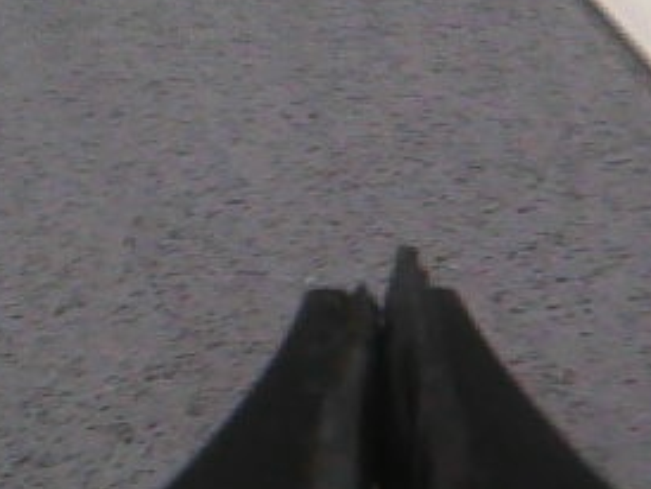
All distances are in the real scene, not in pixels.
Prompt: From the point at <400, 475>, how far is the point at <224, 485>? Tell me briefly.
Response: Looks like 23 millimeters.

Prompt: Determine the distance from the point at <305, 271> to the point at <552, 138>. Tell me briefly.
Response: Somewhere around 95 millimeters.

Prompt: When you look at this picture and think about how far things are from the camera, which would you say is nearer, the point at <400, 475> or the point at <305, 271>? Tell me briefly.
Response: The point at <400, 475> sits closer.

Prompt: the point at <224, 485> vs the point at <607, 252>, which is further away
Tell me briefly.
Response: I'd go with the point at <607, 252>.

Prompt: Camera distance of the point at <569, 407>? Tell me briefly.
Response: Roughly 302 millimeters from the viewpoint.

